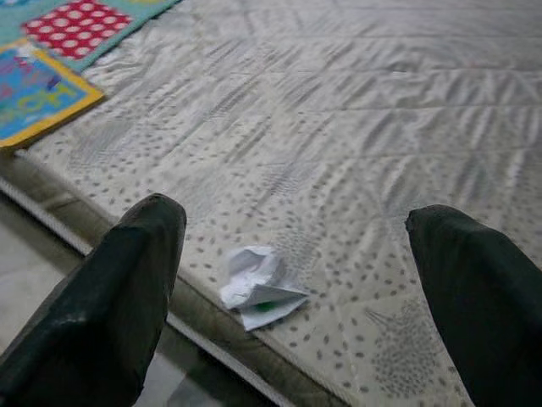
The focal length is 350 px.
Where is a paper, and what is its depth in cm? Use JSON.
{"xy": [260, 288], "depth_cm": 36.1}
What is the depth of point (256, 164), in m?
0.489
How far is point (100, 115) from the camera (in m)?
0.517
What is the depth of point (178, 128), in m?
0.512
